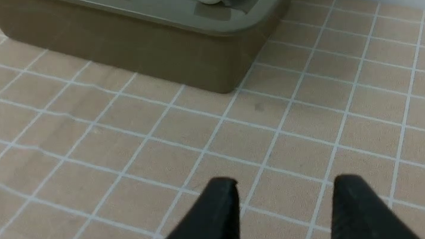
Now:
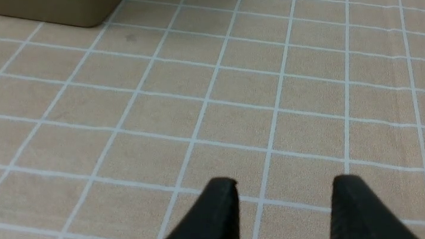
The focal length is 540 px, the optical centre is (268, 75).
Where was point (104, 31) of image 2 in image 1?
[236, 98]
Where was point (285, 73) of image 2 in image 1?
[401, 158]
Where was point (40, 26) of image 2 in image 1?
[181, 89]
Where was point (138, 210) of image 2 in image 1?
out of view
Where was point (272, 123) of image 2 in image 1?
hidden
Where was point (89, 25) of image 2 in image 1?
[223, 91]
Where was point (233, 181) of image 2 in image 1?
on the gripper
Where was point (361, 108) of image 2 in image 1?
out of view
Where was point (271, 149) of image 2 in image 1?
out of view
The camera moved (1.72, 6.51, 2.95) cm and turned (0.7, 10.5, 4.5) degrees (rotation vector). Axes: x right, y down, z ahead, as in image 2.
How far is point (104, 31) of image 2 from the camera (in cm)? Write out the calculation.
Match in image 1: (236, 98)
Lens distortion: small
Without the rotation = (236, 98) rotated by (-0.7, -10.5, -4.5) degrees = (137, 112)
Disparity in y = 112 - 31 = 81 px
Pixels from centre = 112 - 75 = 37 px
Depth = (focal length * move down - pixels from centre * move ahead) / disparity = (540 * 6.51 - 37 * 2.95) / 81 = (3515.4 - 109.15) / 81 = 3406.25 / 81 = 42.1 cm
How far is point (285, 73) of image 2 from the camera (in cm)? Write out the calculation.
Match in image 1: (401, 158)
Lens distortion: small
Without the rotation = (401, 158) rotated by (-0.7, -10.5, -4.5) degrees = (306, 156)
Disparity in y = 156 - 73 = 83 px
Pixels from centre = 156 - 75 = 81 px
Depth = (focal length * move down - pixels from centre * move ahead) / disparity = (540 * 6.51 - 81 * 2.95) / 83 = (3515.4 - 238.95) / 83 = 3276.45 / 83 = 39.5 cm
